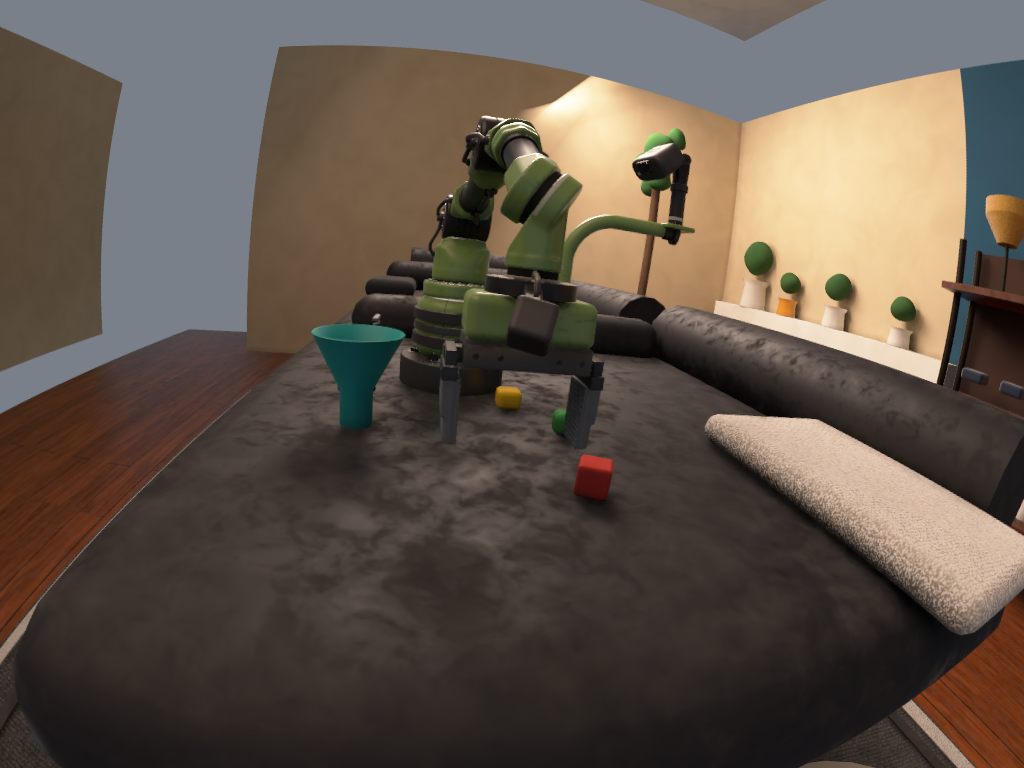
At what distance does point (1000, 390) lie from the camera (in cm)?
131.4

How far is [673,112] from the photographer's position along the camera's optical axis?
400.7 centimetres

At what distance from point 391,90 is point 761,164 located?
368.3 centimetres

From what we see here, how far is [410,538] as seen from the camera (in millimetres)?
344

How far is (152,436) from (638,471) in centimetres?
257.4

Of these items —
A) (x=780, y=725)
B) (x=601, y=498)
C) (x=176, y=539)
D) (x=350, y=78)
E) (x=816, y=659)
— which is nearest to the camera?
(x=780, y=725)

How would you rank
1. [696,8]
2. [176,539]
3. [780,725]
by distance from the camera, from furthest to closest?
[696,8]
[176,539]
[780,725]

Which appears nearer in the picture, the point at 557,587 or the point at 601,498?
the point at 557,587

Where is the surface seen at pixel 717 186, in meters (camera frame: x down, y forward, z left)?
(-2.100, 4.302, -2.185)

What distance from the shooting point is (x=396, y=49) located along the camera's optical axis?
342.9 centimetres

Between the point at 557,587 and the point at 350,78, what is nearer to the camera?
the point at 557,587

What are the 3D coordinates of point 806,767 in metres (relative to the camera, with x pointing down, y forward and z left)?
(0.511, 0.377, -0.392)

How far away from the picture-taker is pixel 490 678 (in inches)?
8.78

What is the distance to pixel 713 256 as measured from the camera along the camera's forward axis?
4.510 metres

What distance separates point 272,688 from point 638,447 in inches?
19.97

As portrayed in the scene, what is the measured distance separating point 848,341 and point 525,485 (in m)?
3.346

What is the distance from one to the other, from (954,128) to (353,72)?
4.854 metres

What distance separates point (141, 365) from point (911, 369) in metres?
5.777

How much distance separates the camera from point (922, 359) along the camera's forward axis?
208.7 cm

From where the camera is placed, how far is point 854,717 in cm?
22.4

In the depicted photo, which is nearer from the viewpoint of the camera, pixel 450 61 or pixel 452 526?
pixel 452 526

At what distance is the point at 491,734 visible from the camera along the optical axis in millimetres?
193

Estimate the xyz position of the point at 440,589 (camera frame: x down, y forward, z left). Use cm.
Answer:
(13.9, 29.1, 4.8)
